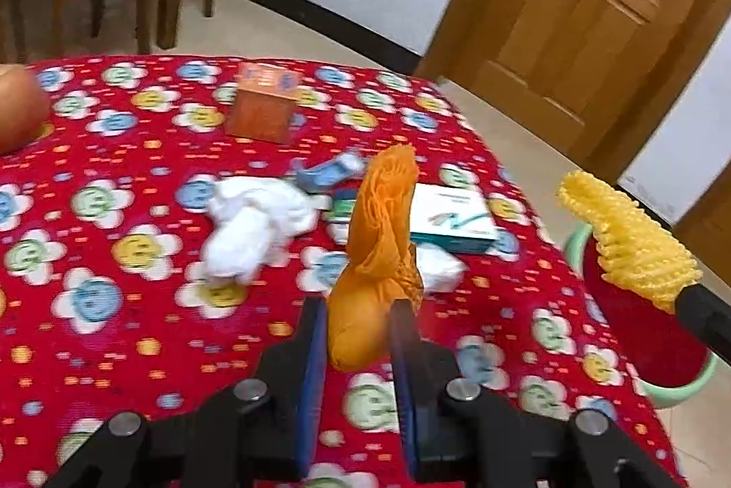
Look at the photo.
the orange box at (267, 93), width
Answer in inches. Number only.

1.8

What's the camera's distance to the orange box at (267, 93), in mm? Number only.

293

